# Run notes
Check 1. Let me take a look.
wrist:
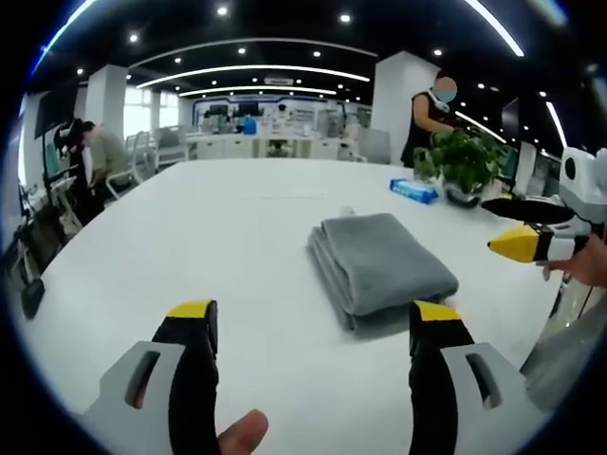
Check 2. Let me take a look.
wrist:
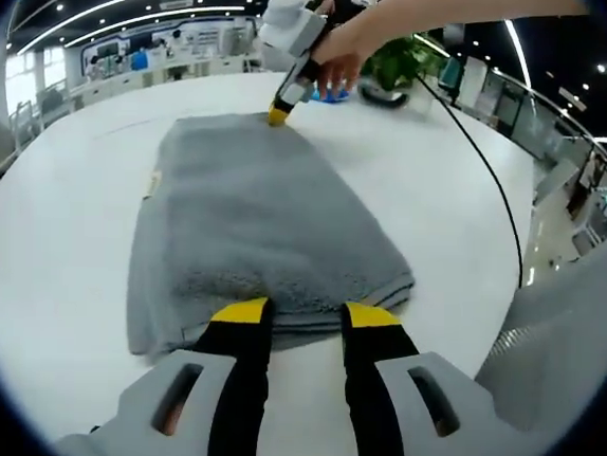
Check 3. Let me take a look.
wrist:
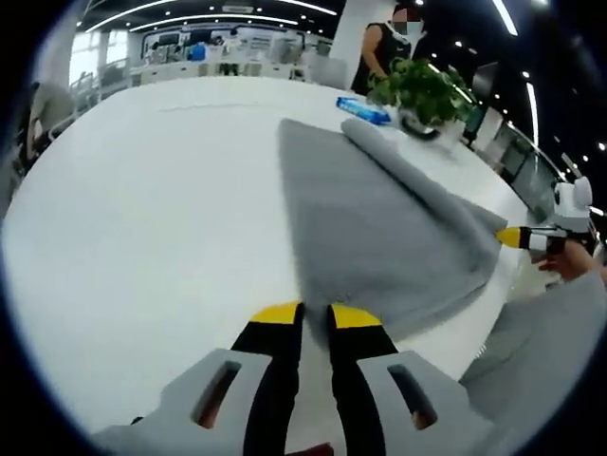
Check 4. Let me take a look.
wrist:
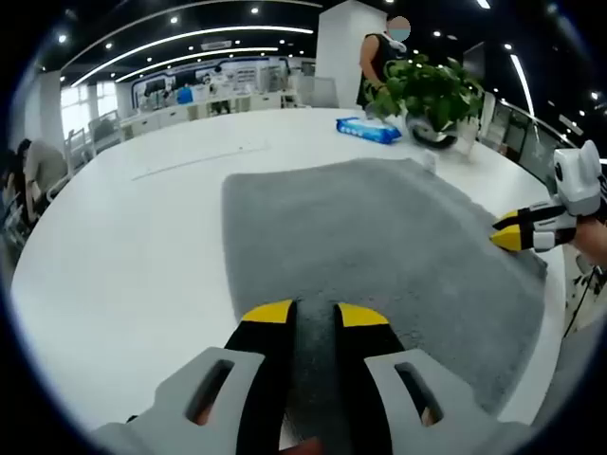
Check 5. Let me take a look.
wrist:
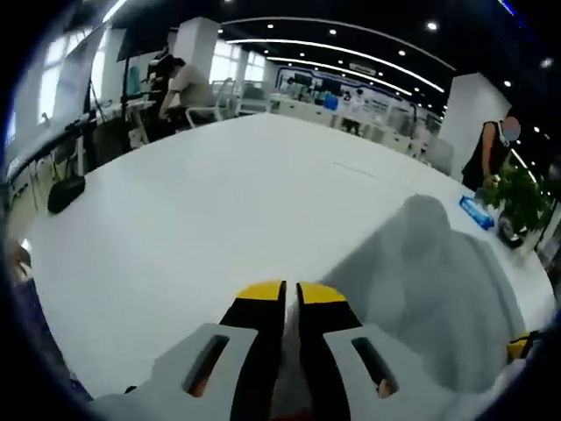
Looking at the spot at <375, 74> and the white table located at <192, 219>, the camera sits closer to the white table located at <192, 219>.
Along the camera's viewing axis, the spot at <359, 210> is 29.7 cm out.
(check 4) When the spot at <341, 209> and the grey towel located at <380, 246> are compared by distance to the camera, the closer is the grey towel located at <380, 246>.
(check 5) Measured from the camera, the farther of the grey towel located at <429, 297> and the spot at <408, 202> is the spot at <408, 202>.
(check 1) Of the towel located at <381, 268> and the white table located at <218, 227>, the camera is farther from the white table.
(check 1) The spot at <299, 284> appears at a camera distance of 25.5 cm.
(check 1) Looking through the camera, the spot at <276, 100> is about 512.2 cm away.
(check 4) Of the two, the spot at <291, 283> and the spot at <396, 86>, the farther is the spot at <396, 86>.
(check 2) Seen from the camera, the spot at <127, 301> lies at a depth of 11.1 cm.
